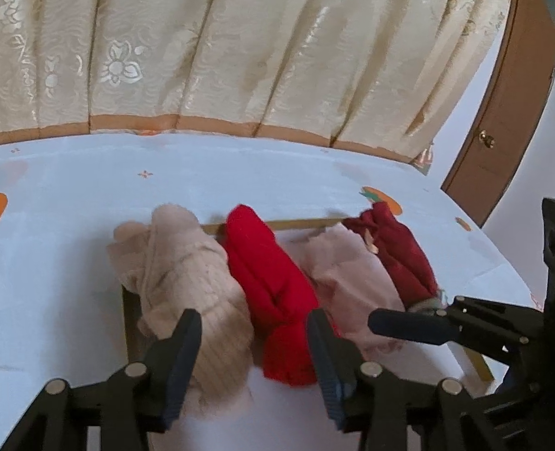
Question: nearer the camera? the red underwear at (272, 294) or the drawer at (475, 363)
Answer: The red underwear, by the look of it.

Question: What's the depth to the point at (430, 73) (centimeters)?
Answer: The point at (430, 73) sits about 53.0 cm away.

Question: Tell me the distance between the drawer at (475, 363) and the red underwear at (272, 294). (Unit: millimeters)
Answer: Approximately 244 mm.

